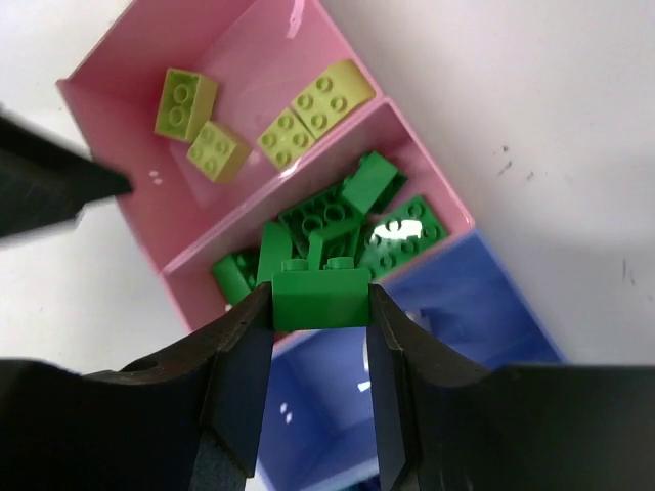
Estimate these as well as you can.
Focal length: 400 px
From this photo, how wide is the dark green lego at 325,299? 0.018 m
How long is the dark green lego at 325,299 in actual size? 0.031 m
Which is more close to camera, the pink tray at 262,48 or the dark green lego at 325,299? the dark green lego
